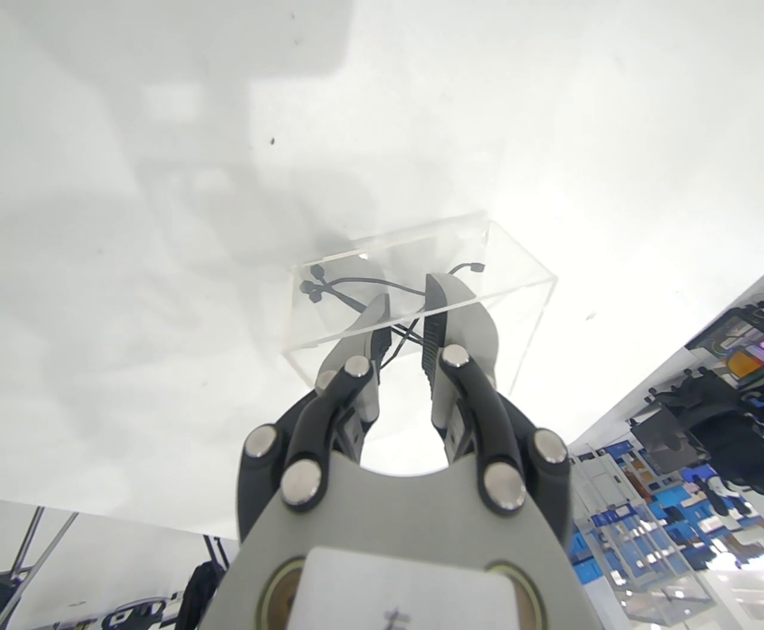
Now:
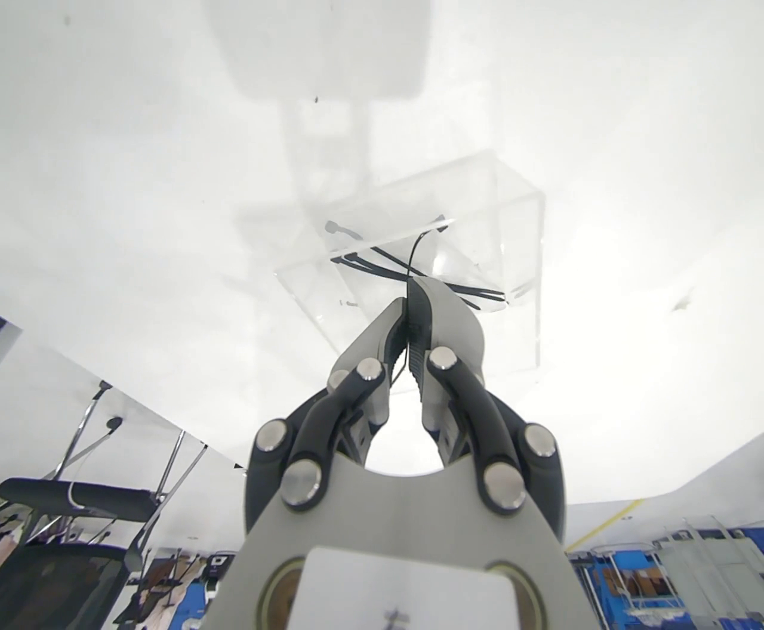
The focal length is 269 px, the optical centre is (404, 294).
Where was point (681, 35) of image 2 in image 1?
[616, 116]
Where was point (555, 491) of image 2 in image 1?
on the gripper
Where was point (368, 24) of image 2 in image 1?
[341, 66]
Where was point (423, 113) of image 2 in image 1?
[397, 163]
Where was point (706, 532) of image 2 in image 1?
[584, 457]
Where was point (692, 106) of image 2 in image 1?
[615, 172]
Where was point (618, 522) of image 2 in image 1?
hidden
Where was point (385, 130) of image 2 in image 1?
[355, 178]
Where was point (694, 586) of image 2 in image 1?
[579, 501]
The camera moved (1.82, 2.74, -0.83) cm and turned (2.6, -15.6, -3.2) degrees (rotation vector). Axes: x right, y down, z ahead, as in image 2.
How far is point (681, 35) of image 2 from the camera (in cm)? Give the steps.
Same point in image 1: (616, 116)
Lens distortion: small
Corrected for the turn = (616, 116) rotated by (-2.6, 15.6, 3.2) degrees = (774, 96)
Disparity in x = 774 - 681 = 93 px
Pixels from centre = 774 - 404 = 370 px
Depth = (focal length * move right - pixels from centre * move ahead) / disparity = (269 * 1.82 - 370 * (-0.83)) / 93 = (489.58 - (-307.1)) / 93 = 796.68 / 93 = 8.6 cm
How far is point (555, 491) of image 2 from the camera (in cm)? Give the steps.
Same point in image 1: it moves with the camera, so can't triangulate
Depth by eye ≈ 6.2 cm
